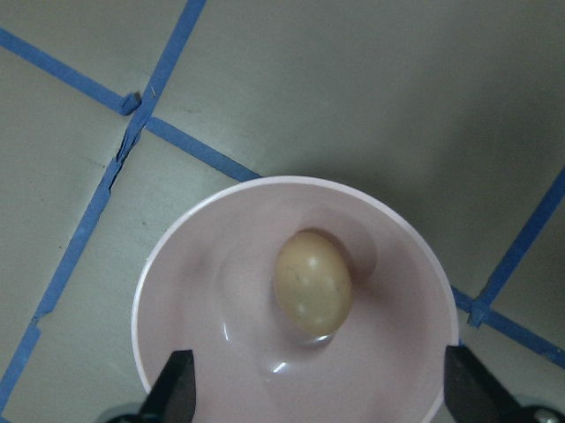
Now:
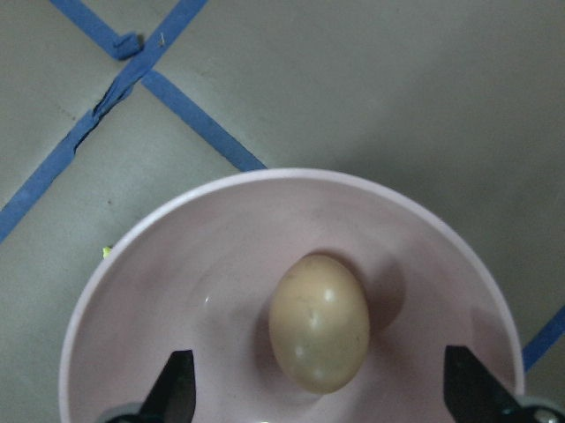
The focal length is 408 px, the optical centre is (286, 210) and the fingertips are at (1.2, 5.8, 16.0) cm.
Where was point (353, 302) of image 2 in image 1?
[333, 264]
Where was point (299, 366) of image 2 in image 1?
[304, 317]
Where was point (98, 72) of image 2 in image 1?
[113, 128]
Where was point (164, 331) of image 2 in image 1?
[203, 310]
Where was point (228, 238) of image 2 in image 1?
[233, 233]
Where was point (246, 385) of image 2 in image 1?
[273, 339]
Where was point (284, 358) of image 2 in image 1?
[291, 314]
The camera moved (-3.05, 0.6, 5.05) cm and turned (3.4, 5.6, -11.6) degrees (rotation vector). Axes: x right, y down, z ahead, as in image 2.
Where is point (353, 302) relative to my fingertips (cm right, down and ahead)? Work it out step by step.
Same point in image 1: (333, 264)
Lens distortion: small
With the camera's turn undone = (333, 264) rotated by (-3.4, -5.6, 11.6) degrees = (279, 293)
Parallax in x = 279 - 353 = -74 px
Pixels from centre = 279 - 286 = -7 px
Depth = (focal length × move right - pixels from centre × move ahead) / parallax = (408 × (-3.05) - (-7) × 5.05) / (-74) = (-1244.4 - (-35.35)) / (-74) = -1209.05 / (-74) = 16.3 cm
Right of the camera = (x - centre x) × depth / focal length = (353 - 286) × 16.3 / 408 = 2.7 cm
Down from the camera = (y - centre y) × depth / focal length = (302 - 210) × 16.3 / 408 = 3.7 cm
Offset = (right, down, depth) - fingertips = (2.7, 3.7, 16.3) - (1.2, 5.8, 16.0) = (1.5, -2.1, 0.3) cm
Between the fingers? no
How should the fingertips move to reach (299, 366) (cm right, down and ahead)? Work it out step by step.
Same point in image 1: (304, 317)
Lens distortion: small
With the camera's turn undone = (304, 317) rotated by (-3.4, -5.6, 11.6) degrees = (239, 341)
Parallax in x = 239 - 299 = -60 px
Pixels from centre = 239 - 286 = -47 px
Depth = (focal length × move right - pixels from centre × move ahead) / parallax = (408 × (-3.05) - (-47) × 5.05) / (-60) = (-1244.4 - (-237.35)) / (-60) = -1007.05 / (-60) = 16.8 cm
Right of the camera = (x - centre x) × depth / focal length = (299 - 286) × 16.8 / 408 = 0.5 cm
Down from the camera = (y - centre y) × depth / focal length = (366 - 210) × 16.8 / 408 = 6.4 cm
Offset = (right, down, depth) - fingertips = (0.5, 6.4, 16.8) - (1.2, 5.8, 16.0) = (-0.7, 0.6, 0.8) cm
Between the fingers? maybe
